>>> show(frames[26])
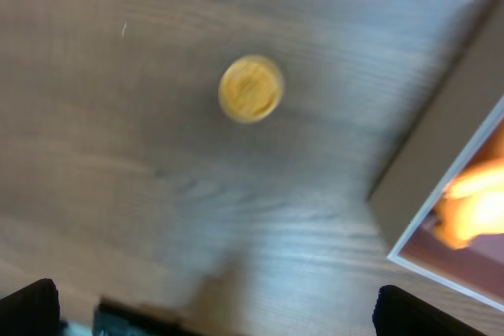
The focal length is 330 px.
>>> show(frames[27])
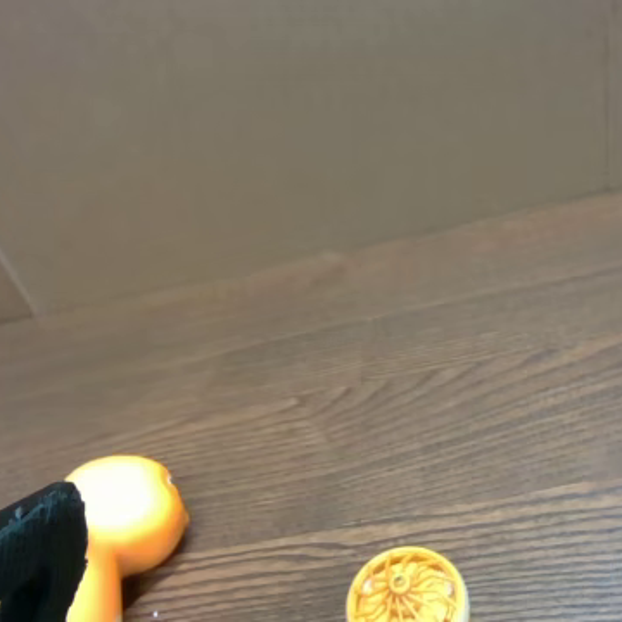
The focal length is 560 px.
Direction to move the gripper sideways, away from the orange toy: right.
